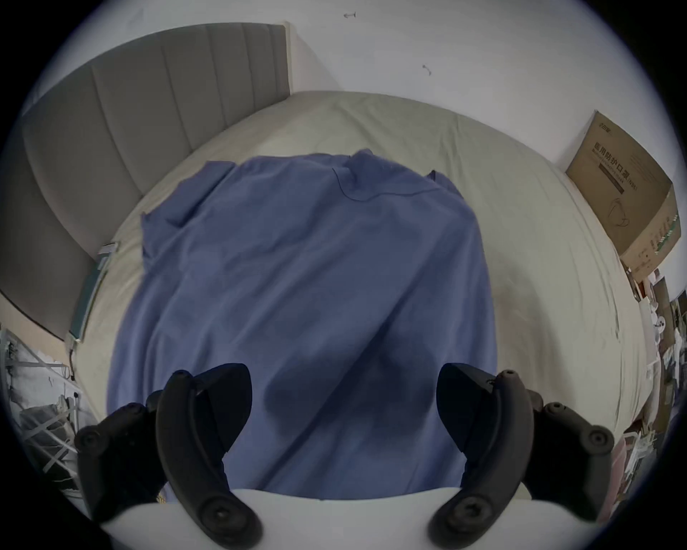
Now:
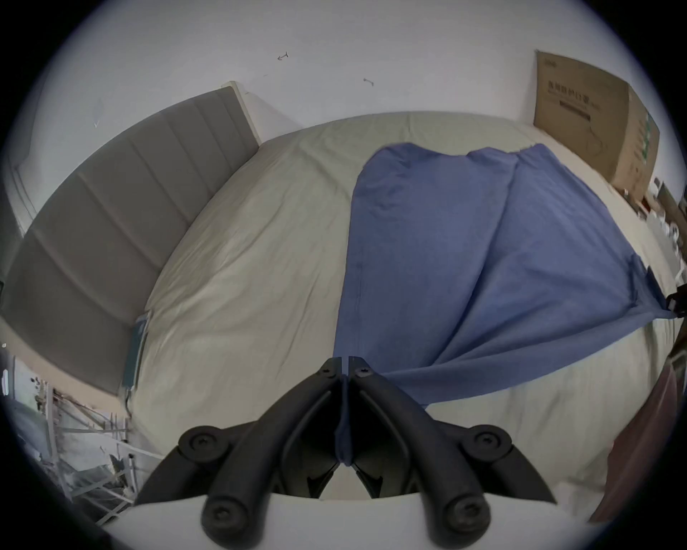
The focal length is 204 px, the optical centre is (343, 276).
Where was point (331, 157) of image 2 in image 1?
[376, 124]
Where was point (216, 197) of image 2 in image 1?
[231, 130]
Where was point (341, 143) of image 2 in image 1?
[386, 115]
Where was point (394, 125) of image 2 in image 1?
[442, 119]
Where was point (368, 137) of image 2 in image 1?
[416, 120]
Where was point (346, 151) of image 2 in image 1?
[393, 125]
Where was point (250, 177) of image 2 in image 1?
[275, 118]
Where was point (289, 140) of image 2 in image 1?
[326, 97]
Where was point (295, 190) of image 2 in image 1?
[331, 144]
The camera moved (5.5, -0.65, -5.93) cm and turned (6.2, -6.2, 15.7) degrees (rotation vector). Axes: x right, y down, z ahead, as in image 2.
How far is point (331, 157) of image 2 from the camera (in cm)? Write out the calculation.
In image 1: (376, 124)
Lens distortion: too large to triangulate
Depth ≈ 45.1 cm
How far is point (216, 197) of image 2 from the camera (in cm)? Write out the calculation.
In image 1: (231, 130)
Lens distortion: too large to triangulate
Depth ≈ 50.6 cm
